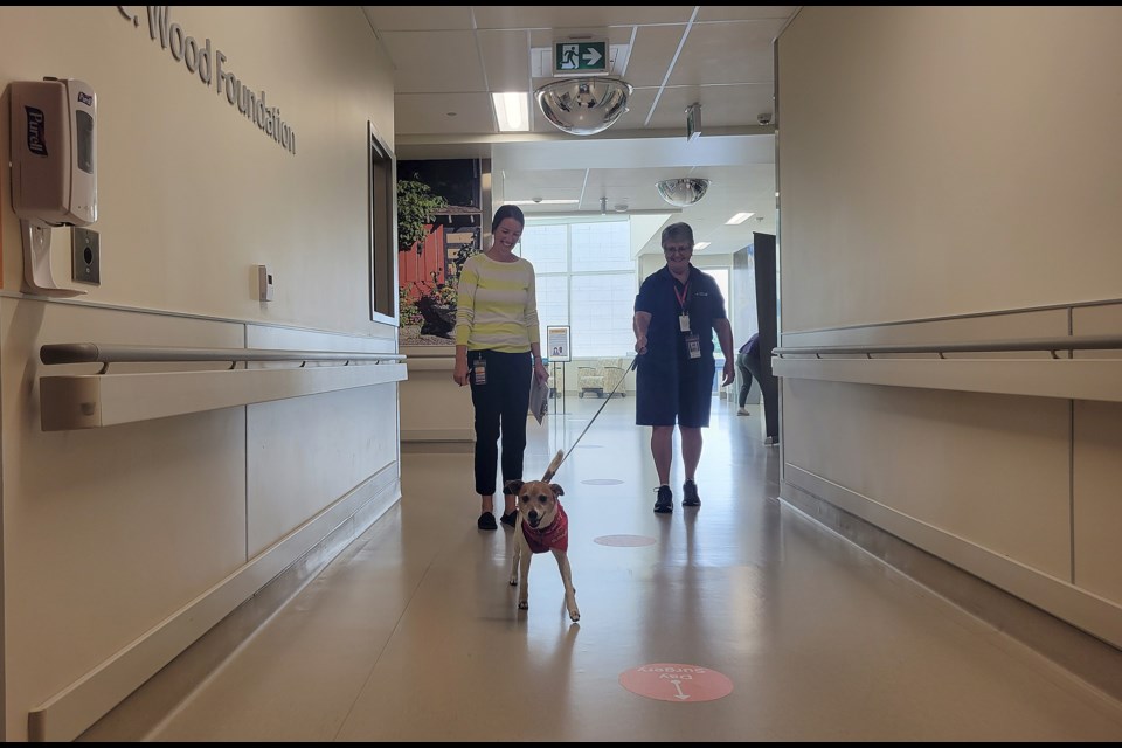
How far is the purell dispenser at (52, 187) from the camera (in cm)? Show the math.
Edges: (53, 76), (52, 296)
True size ~ 38.7 cm
Size in pixels = sqrt((53 - 52)**2 + (296 - 76)**2) = 220 px
Focal length ~ 710 px
Distance from the camera = focal length * true size / size in pixels = 710 * 38.7 / 220 = 124.9 cm
